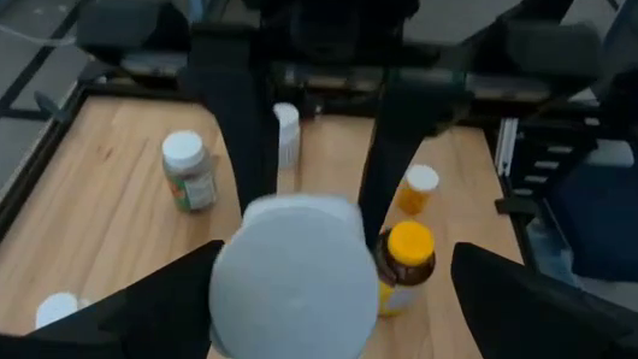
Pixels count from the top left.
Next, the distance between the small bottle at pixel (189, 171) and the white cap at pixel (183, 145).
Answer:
3.4 cm.
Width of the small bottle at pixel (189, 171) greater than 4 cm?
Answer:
Yes.
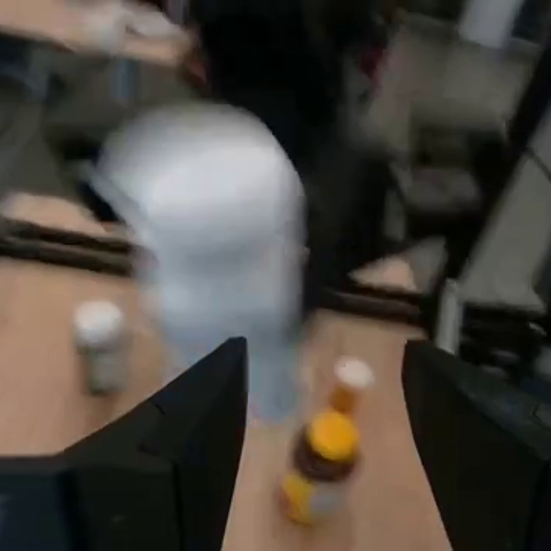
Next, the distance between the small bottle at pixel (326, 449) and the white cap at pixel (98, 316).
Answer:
30.6 cm.
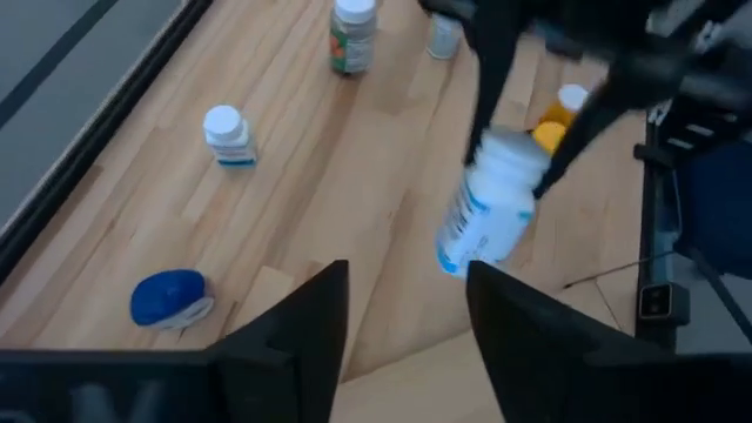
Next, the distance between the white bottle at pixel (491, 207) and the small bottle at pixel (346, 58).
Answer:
40.4 cm.
